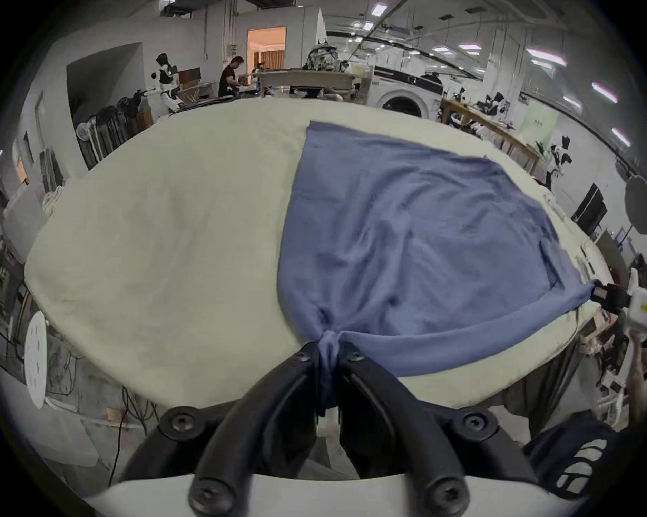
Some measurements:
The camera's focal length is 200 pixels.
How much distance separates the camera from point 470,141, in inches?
28.3 in.
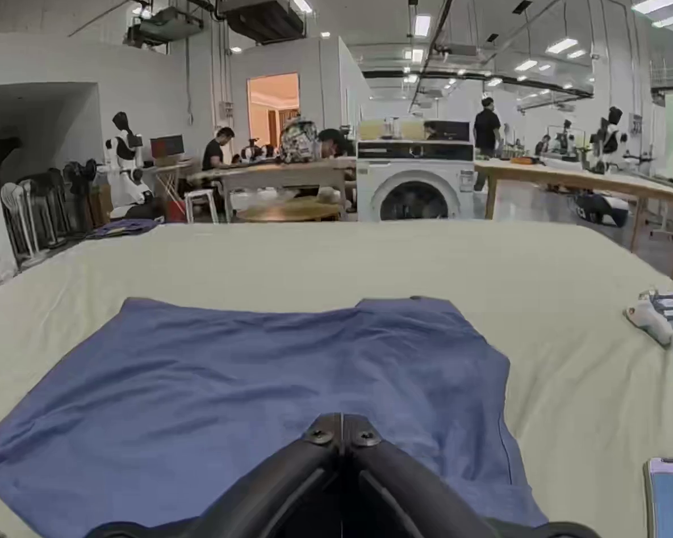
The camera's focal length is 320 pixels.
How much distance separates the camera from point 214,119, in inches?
220.7 in.
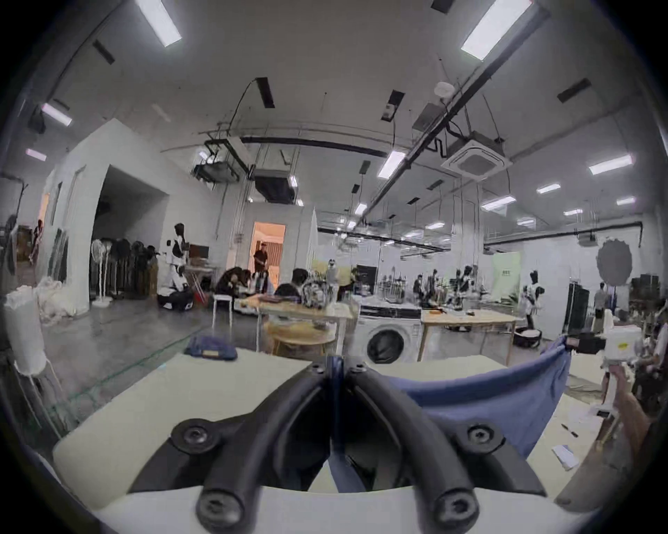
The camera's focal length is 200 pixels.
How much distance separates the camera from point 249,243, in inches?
247.0 in.
